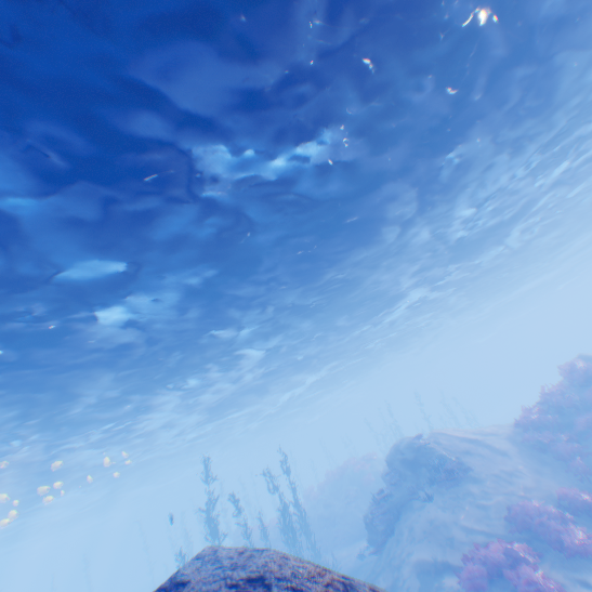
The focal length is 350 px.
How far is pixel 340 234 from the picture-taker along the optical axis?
44.8 ft

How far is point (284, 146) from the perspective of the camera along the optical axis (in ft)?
29.0

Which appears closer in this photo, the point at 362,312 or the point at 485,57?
the point at 485,57

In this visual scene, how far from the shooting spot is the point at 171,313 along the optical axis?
45.1 ft

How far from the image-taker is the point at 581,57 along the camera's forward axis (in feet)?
33.8

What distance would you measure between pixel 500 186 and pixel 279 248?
36.1ft

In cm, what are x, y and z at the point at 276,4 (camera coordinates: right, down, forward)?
(-34, -521, 606)

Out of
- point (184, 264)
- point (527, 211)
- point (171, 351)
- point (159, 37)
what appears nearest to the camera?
point (159, 37)

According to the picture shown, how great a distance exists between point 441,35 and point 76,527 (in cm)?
8350

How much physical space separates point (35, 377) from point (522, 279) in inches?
1645

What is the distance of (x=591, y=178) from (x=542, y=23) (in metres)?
15.1

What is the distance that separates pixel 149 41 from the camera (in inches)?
230

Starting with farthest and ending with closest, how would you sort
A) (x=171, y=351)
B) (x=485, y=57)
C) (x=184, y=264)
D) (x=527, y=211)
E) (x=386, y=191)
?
1. (x=527, y=211)
2. (x=171, y=351)
3. (x=386, y=191)
4. (x=184, y=264)
5. (x=485, y=57)

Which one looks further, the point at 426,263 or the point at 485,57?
the point at 426,263

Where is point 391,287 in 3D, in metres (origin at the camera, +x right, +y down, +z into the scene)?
(6.01, -0.58, 21.57)

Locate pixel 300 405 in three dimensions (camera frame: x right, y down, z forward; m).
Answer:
(0.67, 15.07, 48.52)

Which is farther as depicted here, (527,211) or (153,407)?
(153,407)

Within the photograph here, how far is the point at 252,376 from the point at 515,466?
17.0m

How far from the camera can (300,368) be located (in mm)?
30145

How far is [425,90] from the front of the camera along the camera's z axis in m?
9.04

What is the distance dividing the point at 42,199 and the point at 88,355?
8240mm

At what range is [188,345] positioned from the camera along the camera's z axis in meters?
17.0

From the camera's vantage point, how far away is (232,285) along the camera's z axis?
45.1 feet
